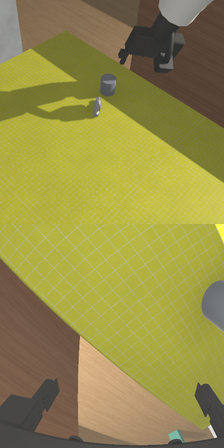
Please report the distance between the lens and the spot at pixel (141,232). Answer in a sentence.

Its depth is about 8.6 cm.

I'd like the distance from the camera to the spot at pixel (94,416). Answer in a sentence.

That's 166.1 cm.

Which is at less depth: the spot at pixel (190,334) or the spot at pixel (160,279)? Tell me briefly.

The spot at pixel (160,279), by the look of it.

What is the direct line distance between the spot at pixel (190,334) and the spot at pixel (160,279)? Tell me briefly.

Around 5.5 cm.

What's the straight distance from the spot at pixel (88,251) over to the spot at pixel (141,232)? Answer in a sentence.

That's roughly 3.3 cm.

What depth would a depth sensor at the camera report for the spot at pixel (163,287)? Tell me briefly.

Looks like 10.6 cm.

